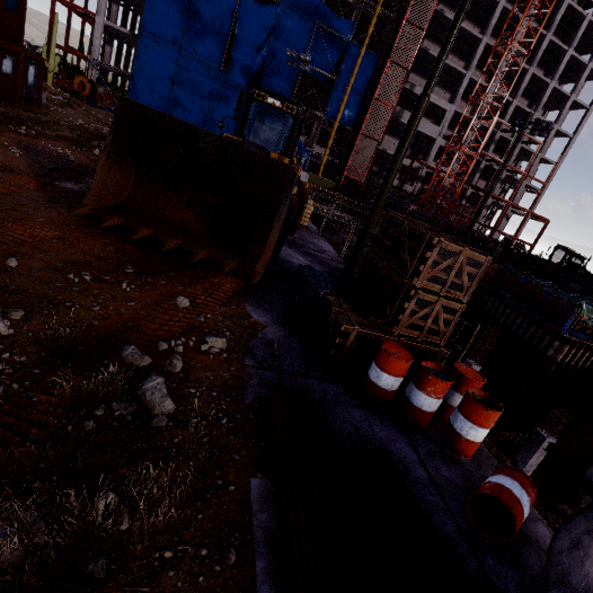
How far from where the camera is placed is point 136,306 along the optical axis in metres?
5.92

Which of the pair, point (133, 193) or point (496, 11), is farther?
point (496, 11)

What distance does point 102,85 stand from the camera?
42.9 metres

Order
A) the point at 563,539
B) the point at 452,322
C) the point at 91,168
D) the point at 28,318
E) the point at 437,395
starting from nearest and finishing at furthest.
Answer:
the point at 563,539
the point at 28,318
the point at 437,395
the point at 452,322
the point at 91,168

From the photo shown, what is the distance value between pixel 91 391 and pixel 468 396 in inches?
194

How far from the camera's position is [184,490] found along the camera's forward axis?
3.37m

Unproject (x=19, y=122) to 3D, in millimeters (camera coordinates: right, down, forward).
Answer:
(-11315, -7147, 15686)

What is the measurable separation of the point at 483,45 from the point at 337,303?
5265cm

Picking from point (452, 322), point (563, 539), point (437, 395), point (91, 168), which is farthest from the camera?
point (91, 168)

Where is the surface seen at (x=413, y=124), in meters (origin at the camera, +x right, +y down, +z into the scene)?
(3.35, -4.87, 10.09)

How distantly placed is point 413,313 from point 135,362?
4454mm

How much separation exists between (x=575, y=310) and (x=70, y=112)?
1294 inches

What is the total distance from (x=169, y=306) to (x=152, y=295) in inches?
16.4

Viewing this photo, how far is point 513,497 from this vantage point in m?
3.95

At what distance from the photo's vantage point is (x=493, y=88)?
45.4 m

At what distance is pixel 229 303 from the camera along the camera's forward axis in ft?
23.0

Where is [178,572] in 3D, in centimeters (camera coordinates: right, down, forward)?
(-88, 208, 277)

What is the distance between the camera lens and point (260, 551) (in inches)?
121

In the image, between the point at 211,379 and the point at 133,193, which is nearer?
the point at 211,379

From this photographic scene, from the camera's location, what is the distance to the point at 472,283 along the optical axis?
6150 millimetres

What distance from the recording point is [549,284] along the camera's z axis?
19.0 meters

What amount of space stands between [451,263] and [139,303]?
17.1 ft

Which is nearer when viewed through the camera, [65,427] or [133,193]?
[65,427]
